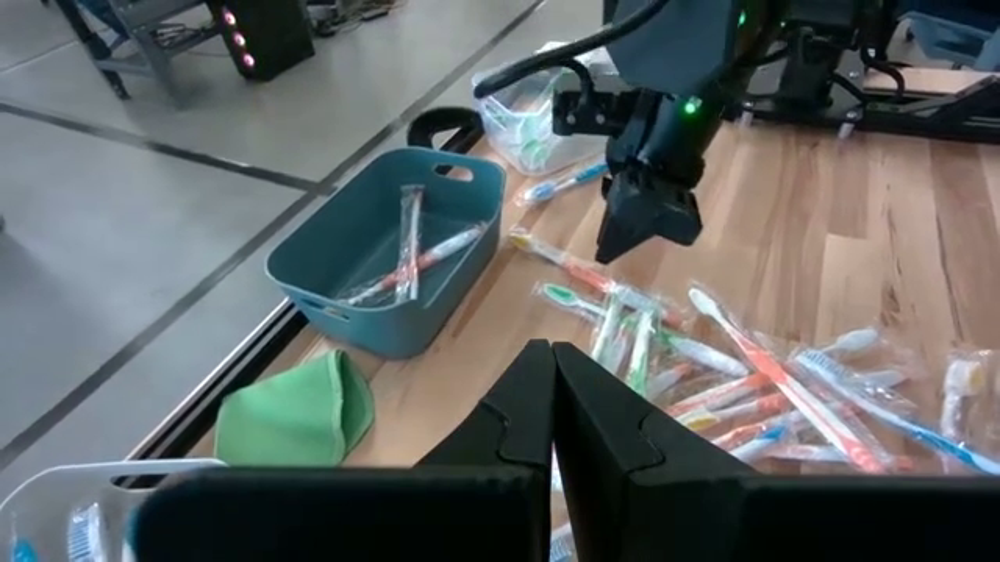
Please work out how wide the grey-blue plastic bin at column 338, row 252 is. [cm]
Around 22 cm

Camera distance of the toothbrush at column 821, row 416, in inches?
Around 13 in

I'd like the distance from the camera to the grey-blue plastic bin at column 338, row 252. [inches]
Around 19 in

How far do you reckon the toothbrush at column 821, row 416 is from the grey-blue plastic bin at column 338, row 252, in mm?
Around 409 mm

